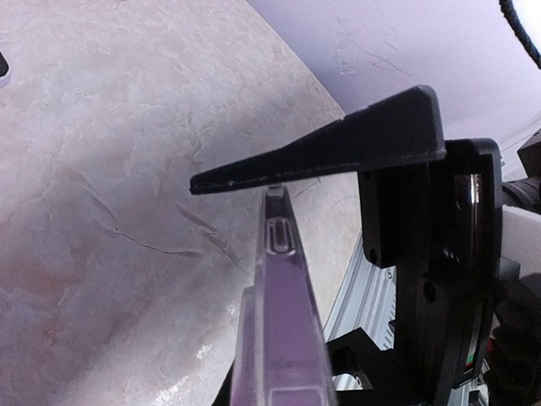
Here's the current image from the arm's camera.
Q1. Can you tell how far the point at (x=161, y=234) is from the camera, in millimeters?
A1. The depth is 212 mm.

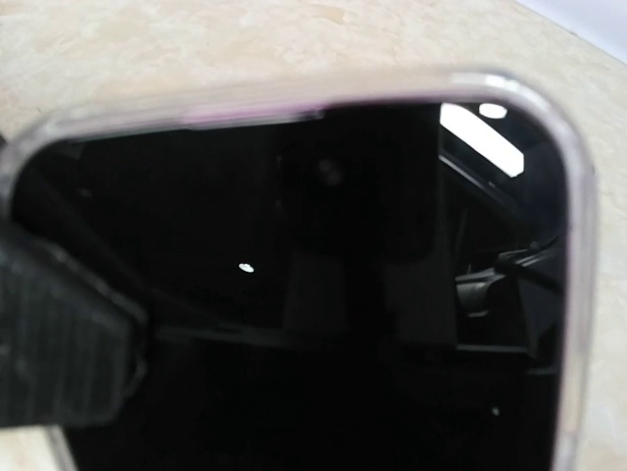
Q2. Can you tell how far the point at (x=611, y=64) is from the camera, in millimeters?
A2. The depth is 455 mm.

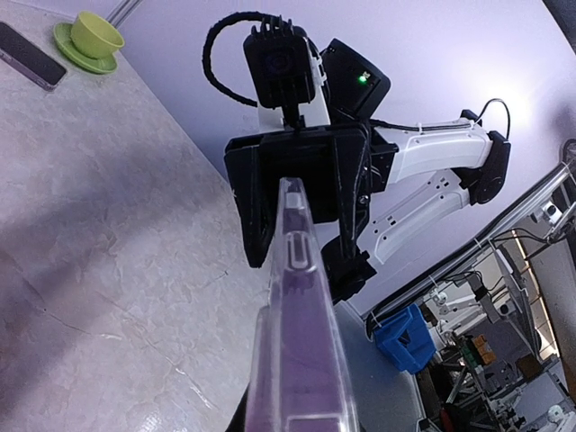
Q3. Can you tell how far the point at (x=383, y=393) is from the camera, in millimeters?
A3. The depth is 573 mm.

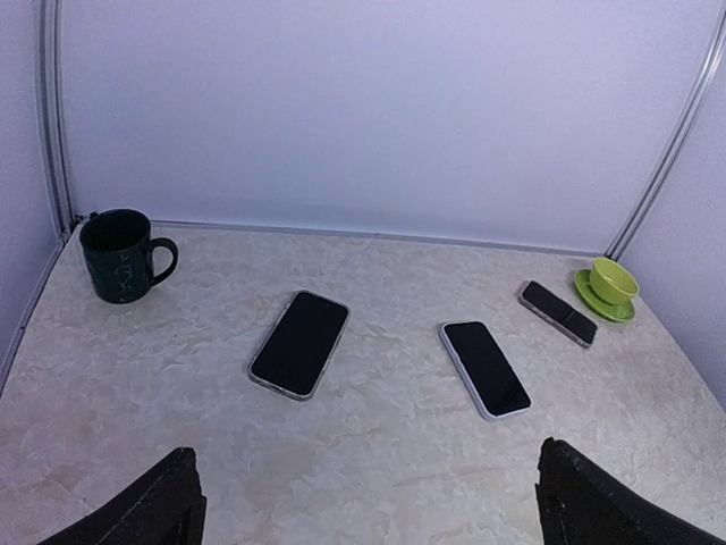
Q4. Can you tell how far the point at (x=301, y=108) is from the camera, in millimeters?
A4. The depth is 533 mm.

